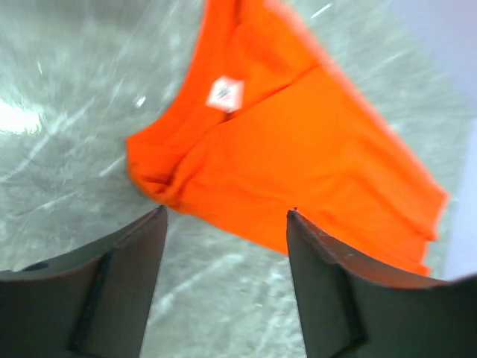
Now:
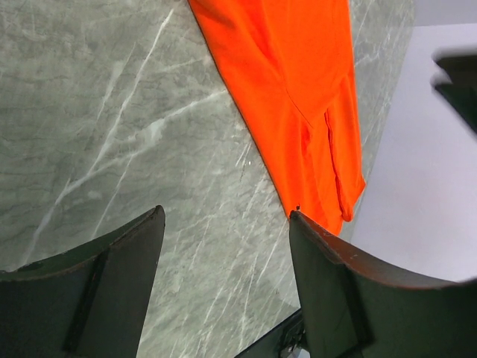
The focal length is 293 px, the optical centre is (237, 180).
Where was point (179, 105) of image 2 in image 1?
[185, 280]
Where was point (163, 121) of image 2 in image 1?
[172, 294]
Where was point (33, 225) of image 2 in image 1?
out of view
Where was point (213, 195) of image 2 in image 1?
[222, 338]
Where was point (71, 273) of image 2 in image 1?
on the gripper
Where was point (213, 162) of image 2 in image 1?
[220, 312]
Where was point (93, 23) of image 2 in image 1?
hidden
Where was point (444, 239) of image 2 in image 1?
out of view
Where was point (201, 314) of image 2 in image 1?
out of view
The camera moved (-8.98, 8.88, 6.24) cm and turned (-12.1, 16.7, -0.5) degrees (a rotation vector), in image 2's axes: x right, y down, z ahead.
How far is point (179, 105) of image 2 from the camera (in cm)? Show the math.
Same point in image 1: (185, 280)
Lens distortion: small
Corrected for the turn = (185, 280) rotated by (12.1, -16.7, 0.5) degrees = (94, 220)
Shift in y = 220 - 105 = 115 px
Pixels from centre = 220 - 180 = 40 px
Depth = (focal length * move down - pixels from centre * move ahead) / shift = (293 * 8.88 - 40 * 6.24) / 115 = (2601.84 - 249.6) / 115 = 2352.24 / 115 = 20.5 cm
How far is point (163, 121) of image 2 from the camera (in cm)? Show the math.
Same point in image 1: (172, 294)
Lens distortion: small
Corrected for the turn = (172, 294) rotated by (12.1, -16.7, 0.5) degrees = (79, 235)
Shift in y = 235 - 121 = 114 px
Pixels from centre = 235 - 180 = 55 px
Depth = (focal length * move down - pixels from centre * move ahead) / shift = (293 * 8.88 - 55 * 6.24) / 114 = (2601.84 - 343.2) / 114 = 2258.64 / 114 = 19.8 cm
